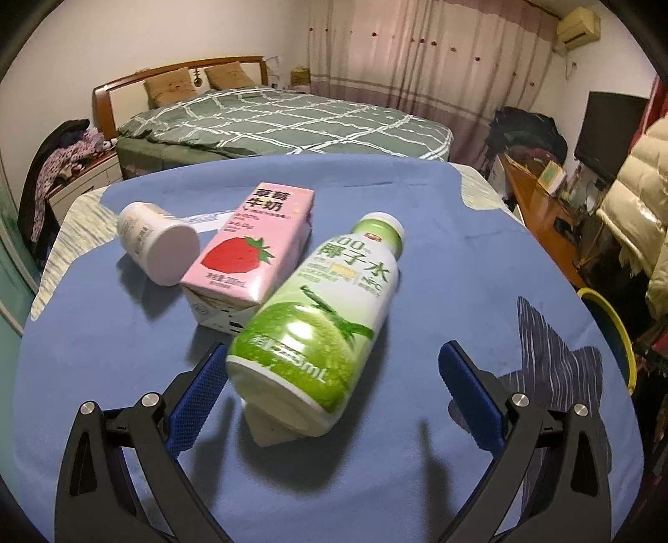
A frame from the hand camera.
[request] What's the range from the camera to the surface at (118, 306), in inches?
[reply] 5.6
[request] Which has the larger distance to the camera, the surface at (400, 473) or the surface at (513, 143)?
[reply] surface at (513, 143)
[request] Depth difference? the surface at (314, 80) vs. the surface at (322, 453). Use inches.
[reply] 98.4
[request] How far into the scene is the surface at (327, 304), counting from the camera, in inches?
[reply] 4.1
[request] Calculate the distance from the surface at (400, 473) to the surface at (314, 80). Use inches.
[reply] 142.3
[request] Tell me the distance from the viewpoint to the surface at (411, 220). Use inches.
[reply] 9.9
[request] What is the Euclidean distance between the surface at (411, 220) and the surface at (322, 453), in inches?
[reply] 8.7
